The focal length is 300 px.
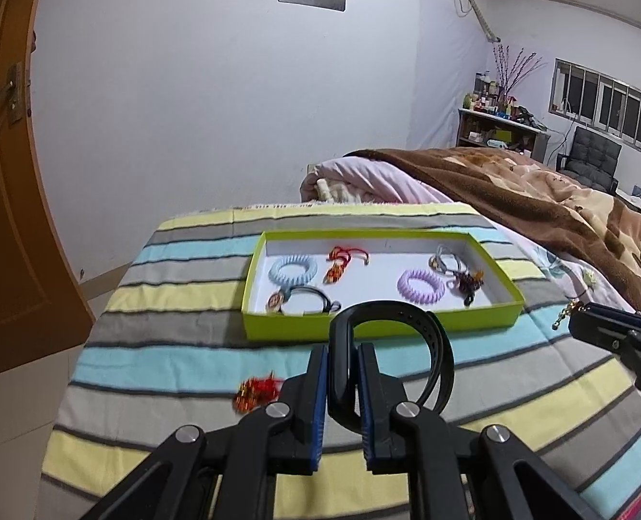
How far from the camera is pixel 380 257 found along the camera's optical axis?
0.37 metres

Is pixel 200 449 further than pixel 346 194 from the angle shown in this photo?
No

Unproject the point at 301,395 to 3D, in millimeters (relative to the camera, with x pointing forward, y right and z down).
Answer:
(86, -6, 42)

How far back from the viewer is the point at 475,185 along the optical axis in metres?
0.68

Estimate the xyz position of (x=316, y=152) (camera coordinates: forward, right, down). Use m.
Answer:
(1.495, -0.027, -0.569)

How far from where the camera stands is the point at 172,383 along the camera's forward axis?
8.21 inches

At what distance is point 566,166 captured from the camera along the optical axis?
65.37 inches

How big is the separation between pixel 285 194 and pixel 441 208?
3.630ft

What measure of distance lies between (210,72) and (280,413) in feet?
4.30

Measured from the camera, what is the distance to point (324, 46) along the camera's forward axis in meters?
1.20

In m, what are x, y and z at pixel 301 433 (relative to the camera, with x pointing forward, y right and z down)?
(0.071, -0.006, 0.047)

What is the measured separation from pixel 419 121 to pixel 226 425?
6.965 feet

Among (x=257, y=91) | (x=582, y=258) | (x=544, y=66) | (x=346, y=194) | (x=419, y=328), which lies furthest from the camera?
(x=544, y=66)

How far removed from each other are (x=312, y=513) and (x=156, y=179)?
127.6 cm

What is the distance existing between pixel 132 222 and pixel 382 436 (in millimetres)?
1338

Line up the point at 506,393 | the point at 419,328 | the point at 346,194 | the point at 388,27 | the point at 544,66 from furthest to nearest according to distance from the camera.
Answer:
the point at 544,66 > the point at 388,27 > the point at 346,194 > the point at 506,393 > the point at 419,328

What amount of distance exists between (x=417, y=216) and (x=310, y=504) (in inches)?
17.53

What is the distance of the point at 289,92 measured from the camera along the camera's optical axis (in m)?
1.24

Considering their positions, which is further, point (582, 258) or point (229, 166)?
point (229, 166)

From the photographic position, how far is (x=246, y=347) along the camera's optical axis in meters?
0.25

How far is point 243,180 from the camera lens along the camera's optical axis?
1.33m

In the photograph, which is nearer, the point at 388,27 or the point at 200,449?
the point at 200,449

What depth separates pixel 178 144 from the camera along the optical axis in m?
1.07
